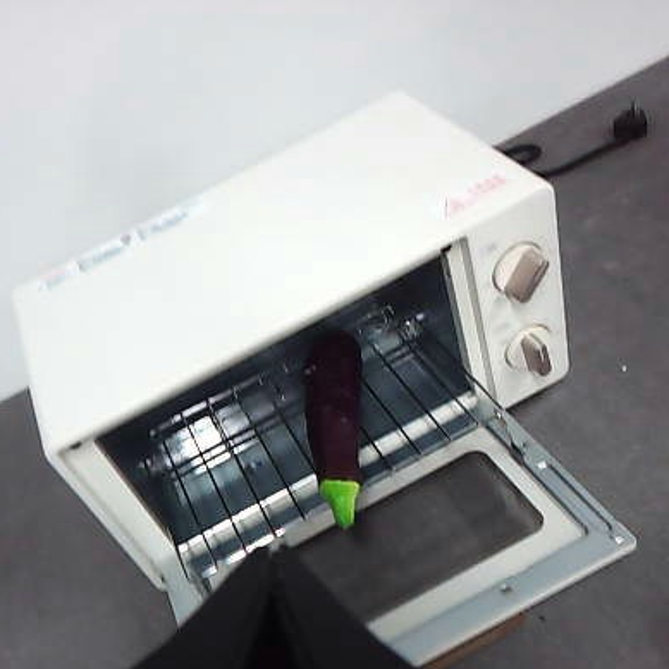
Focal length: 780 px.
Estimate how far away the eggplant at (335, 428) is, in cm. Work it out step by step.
Physical size ~ 3.7 cm
Endpoints: (306, 428), (360, 428)
Size in pixels = 360 - 306 = 54 px
Depth = focal length * physical size / size in pixels = 780 * 3.7 / 54 = 53.4 cm
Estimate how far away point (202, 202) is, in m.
0.62
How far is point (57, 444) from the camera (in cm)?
47.8
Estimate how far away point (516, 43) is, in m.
0.85
